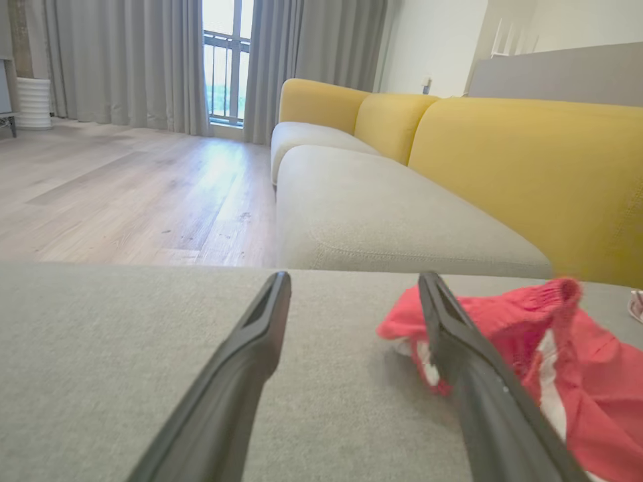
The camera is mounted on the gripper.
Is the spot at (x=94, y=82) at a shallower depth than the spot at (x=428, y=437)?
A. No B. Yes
A
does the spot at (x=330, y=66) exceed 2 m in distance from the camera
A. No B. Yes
B
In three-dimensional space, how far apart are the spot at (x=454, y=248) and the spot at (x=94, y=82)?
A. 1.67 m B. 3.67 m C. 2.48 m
B
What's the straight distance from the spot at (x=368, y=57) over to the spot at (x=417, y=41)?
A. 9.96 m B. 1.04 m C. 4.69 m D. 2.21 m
B
